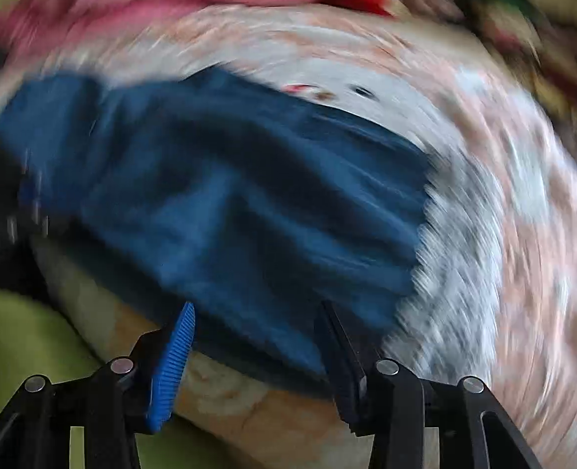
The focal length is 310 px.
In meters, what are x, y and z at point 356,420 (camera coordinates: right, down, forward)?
(0.019, 0.047, 0.066)

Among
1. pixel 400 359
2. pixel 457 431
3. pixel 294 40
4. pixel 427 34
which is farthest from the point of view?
pixel 427 34

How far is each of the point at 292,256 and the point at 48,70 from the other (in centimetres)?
59.3

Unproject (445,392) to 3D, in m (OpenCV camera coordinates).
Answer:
(0.046, 0.044, 0.070)

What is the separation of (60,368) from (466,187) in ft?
1.072

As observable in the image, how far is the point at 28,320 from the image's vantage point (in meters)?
0.156

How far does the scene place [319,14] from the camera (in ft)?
2.432

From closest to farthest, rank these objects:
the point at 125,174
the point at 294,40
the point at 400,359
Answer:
the point at 400,359
the point at 125,174
the point at 294,40

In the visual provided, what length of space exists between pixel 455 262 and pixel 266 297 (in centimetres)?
11.7

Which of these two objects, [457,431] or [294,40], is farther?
[294,40]

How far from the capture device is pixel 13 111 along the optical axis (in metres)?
0.204

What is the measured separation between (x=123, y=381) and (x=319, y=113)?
9.73 inches

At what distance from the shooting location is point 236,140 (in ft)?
0.677

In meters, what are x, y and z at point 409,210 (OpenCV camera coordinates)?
(0.081, -0.015, 0.192)

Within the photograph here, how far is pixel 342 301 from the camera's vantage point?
0.157 meters

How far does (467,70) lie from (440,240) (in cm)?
57.8

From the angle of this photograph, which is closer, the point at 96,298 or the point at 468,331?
the point at 468,331

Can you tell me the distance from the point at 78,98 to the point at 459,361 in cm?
40.1

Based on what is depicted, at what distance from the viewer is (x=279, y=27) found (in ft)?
1.679

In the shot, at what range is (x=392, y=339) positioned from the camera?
0.145 meters

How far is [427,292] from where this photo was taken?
16.0 centimetres

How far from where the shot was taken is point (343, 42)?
0.469m
